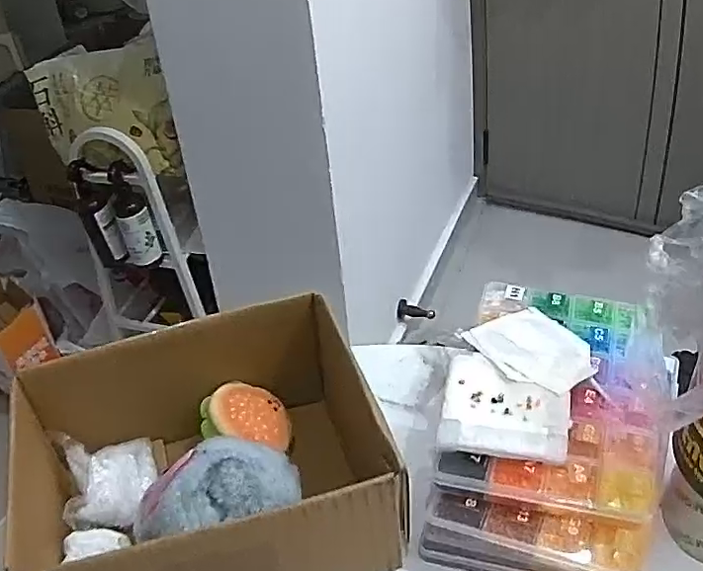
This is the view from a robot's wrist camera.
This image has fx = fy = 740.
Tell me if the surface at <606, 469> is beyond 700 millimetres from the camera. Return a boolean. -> False
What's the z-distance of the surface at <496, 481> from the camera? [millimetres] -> 392 millimetres, roughly.
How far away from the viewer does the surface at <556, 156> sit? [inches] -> I'd say 76.3 inches.
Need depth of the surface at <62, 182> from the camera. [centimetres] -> Estimated at 169.7 centimetres.
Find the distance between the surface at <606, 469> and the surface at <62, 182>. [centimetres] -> 159.7 centimetres
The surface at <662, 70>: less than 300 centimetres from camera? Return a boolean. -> True
